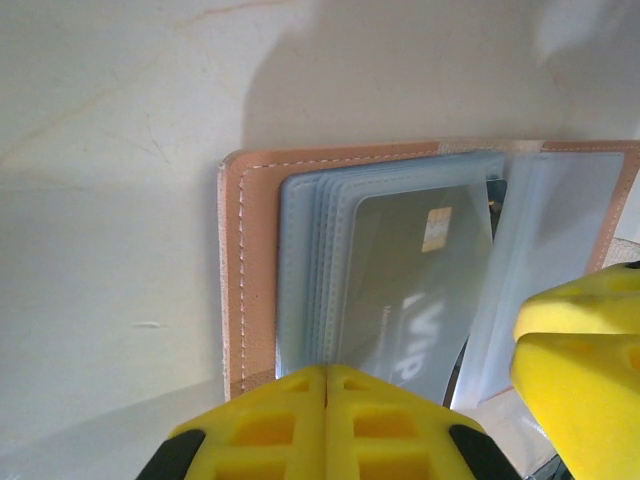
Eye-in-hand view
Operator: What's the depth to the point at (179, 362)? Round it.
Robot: 8 centimetres
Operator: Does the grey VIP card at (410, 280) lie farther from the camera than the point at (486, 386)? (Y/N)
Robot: N
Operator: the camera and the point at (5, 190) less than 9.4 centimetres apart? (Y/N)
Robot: Y
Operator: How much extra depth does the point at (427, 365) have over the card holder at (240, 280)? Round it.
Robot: 4 centimetres
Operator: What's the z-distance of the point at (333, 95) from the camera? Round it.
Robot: 8 centimetres
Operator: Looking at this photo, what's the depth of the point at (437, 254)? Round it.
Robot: 10 centimetres
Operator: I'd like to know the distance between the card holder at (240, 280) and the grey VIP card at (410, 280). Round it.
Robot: 4 centimetres
